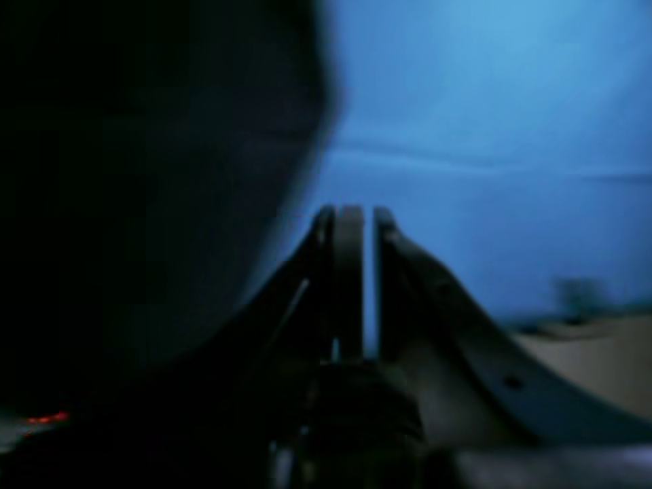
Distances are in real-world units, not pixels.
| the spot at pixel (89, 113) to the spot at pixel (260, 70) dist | 12.5 cm |
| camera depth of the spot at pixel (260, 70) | 30.7 cm |
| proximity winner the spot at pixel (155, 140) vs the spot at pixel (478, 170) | The spot at pixel (155, 140) |
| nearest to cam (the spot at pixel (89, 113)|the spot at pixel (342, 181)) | The spot at pixel (89, 113) |
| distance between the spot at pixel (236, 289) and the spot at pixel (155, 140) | 11.4 cm |
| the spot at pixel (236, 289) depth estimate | 26.2 cm |
